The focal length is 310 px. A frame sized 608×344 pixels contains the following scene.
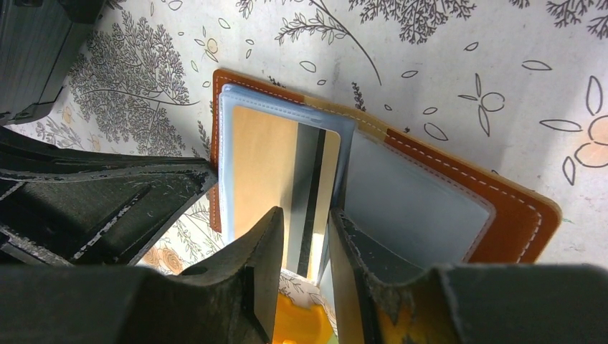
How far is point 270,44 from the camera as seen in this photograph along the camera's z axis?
140 millimetres

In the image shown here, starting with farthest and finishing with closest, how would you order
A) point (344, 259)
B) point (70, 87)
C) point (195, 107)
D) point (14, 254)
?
point (70, 87), point (195, 107), point (14, 254), point (344, 259)

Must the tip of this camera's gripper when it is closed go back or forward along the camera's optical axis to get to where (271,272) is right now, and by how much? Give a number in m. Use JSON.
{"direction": "back", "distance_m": 0.048}

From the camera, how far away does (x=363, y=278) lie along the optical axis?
67 mm

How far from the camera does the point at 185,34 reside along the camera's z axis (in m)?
0.167

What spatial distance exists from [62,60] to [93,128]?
6.5 cm

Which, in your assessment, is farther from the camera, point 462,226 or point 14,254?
point 14,254

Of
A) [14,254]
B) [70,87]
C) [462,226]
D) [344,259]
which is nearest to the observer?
[344,259]

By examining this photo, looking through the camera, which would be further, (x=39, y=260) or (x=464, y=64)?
(x=39, y=260)

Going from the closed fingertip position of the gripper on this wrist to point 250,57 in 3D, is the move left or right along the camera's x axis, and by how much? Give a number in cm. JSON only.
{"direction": "left", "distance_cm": 2.6}

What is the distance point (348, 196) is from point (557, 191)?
7.3cm

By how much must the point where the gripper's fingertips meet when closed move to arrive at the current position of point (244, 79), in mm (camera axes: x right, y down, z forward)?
(-31, -66, 5)

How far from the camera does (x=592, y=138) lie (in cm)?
9.2

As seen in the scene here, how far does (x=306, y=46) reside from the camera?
132mm

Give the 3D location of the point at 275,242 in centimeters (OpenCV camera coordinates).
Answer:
(-1.1, 2.5, 11.4)

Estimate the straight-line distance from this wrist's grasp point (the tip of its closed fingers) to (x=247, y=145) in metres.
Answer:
0.044

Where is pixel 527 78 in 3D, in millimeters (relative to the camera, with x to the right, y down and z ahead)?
(69, -30, 96)

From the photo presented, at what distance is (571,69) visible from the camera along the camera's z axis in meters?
0.089

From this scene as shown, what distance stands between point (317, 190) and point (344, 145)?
2.6cm

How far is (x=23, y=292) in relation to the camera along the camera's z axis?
32 millimetres

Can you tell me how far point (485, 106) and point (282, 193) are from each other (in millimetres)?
93

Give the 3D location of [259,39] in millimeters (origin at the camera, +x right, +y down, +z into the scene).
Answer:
(-22, -63, 143)

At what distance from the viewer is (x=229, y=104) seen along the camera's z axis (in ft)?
0.489

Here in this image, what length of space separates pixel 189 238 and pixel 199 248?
0.038 ft

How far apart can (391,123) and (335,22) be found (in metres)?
0.045

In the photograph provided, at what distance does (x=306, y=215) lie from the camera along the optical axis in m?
0.150

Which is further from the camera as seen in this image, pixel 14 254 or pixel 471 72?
pixel 14 254
